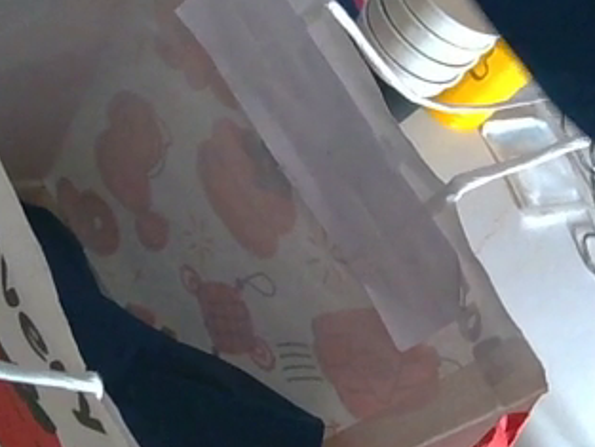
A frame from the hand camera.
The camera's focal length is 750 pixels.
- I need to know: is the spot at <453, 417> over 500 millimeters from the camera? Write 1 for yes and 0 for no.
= 0
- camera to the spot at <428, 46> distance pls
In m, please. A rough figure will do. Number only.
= 0.49
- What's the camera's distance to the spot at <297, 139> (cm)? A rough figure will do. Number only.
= 27
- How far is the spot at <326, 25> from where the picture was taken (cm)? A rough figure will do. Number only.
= 26
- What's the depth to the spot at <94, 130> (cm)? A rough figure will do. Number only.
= 36
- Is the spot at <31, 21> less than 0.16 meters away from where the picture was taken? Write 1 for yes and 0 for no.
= 0
